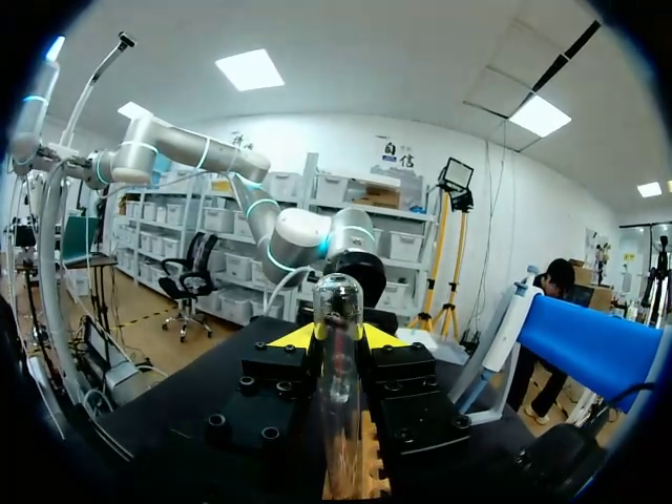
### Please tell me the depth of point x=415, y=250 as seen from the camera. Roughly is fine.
Around 70 inches.

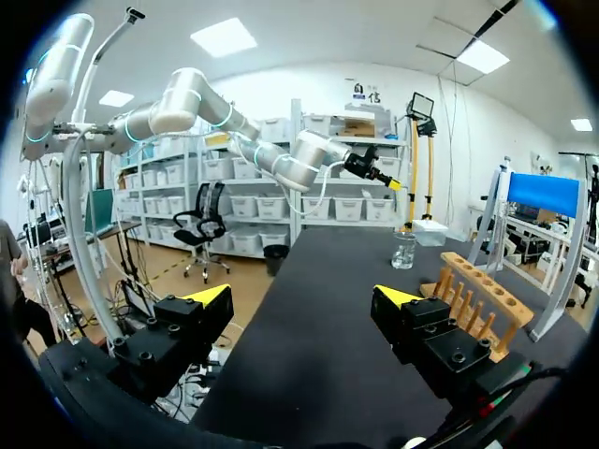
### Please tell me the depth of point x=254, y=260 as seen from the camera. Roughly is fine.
Around 91 inches.

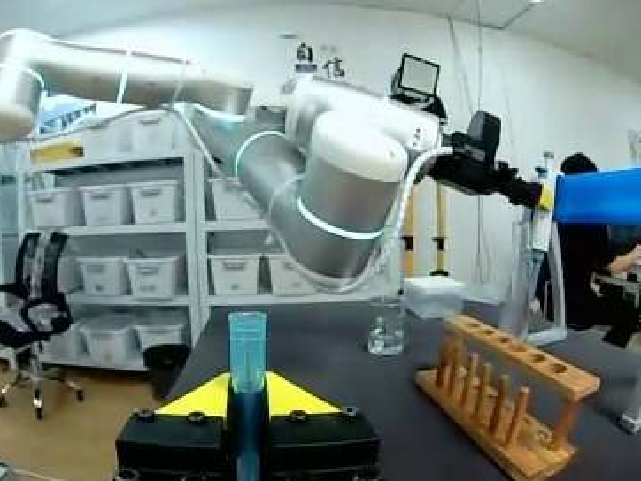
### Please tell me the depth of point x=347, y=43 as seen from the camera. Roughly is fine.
Around 100 inches.

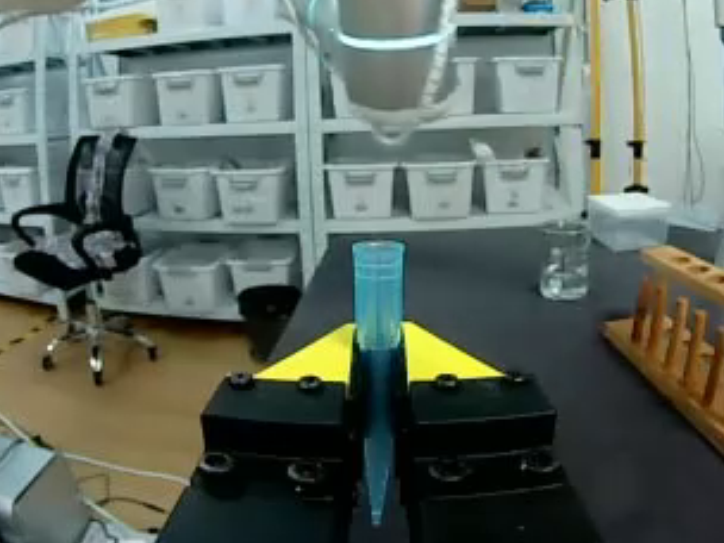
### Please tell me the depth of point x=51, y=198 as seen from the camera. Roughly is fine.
Around 86 inches.

